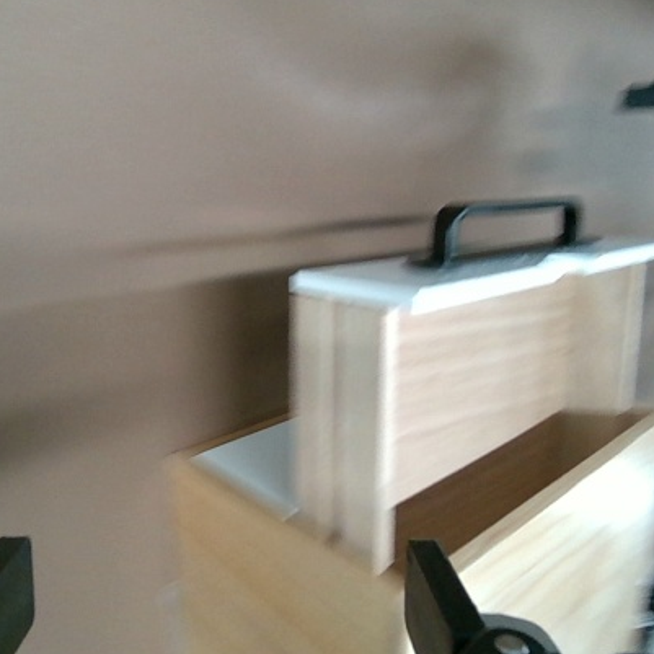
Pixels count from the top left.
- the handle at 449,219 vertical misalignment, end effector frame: 0.097 meters up.
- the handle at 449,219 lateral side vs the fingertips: Right.
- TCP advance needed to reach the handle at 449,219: 0.189 meters.
